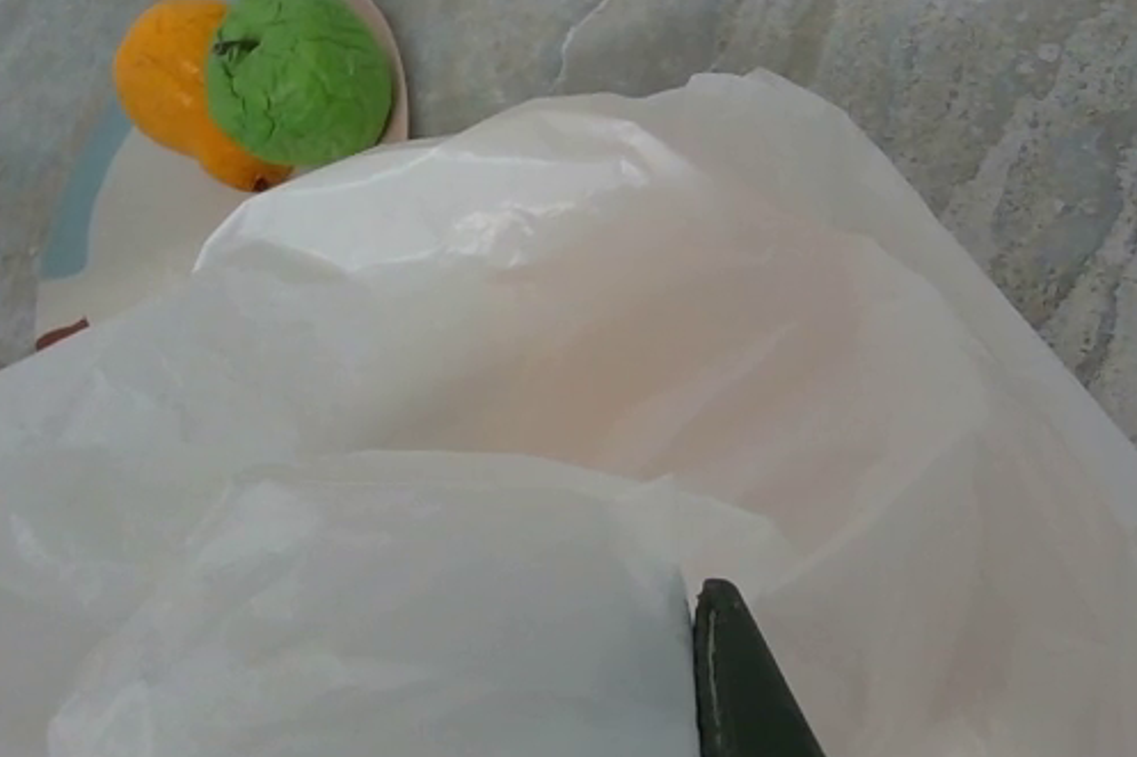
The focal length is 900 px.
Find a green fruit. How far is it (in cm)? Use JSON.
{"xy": [296, 72], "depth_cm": 32.8}
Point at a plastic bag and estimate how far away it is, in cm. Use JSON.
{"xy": [994, 547], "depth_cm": 19.2}
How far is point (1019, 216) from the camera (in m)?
0.252
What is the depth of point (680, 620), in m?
0.081
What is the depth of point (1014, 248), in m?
0.251
